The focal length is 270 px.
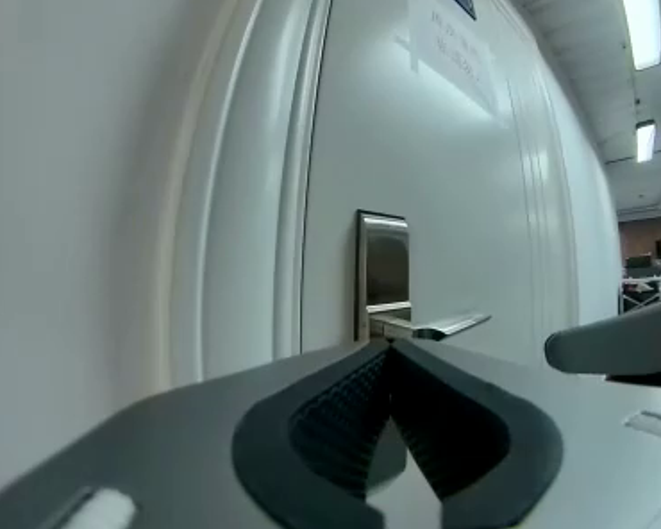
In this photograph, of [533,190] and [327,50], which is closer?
[327,50]

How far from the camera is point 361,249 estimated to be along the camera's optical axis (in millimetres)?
275

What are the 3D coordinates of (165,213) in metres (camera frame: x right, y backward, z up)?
(-0.117, -0.180, 0.031)

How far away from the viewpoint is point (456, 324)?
0.26m

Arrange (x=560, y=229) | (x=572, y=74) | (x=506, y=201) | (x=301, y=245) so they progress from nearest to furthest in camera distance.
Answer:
(x=301, y=245) < (x=506, y=201) < (x=560, y=229) < (x=572, y=74)

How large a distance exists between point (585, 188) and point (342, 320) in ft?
5.54

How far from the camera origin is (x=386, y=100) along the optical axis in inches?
11.73

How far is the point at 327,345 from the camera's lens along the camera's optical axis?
0.26 m

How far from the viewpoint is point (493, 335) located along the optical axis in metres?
0.42

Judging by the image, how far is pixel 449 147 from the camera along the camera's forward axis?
0.36 m

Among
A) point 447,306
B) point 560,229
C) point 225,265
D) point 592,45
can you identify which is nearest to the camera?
point 225,265

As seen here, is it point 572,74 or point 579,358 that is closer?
point 579,358

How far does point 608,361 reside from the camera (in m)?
0.09

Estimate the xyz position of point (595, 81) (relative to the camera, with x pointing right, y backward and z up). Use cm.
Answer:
(205.7, -115.5, 139.0)

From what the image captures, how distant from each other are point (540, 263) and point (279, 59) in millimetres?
697

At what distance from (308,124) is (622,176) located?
4.51 meters

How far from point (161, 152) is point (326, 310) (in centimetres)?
19.0

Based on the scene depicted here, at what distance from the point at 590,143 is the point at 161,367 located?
286.9 cm

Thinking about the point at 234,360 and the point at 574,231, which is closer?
the point at 234,360

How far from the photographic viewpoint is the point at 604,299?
1.35 m

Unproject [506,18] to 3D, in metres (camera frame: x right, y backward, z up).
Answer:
(0.606, -0.584, 0.884)

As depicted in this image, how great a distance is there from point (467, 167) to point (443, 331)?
29.3 cm

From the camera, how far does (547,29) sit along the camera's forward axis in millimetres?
909
